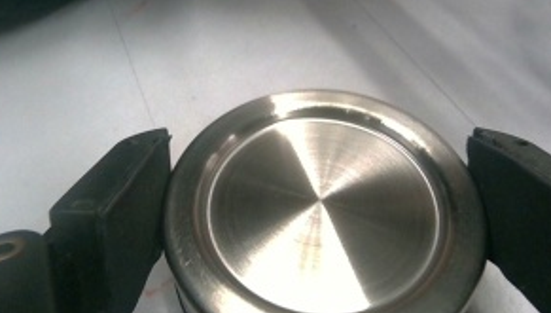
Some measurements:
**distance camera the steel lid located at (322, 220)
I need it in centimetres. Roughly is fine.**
8 cm

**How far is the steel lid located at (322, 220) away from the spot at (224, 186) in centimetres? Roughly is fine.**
2 cm

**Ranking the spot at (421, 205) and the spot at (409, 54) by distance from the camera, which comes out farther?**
the spot at (409, 54)

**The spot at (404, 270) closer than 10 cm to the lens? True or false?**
true

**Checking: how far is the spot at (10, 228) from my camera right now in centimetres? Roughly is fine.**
12 cm

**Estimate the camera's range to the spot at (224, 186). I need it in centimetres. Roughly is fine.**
8 cm

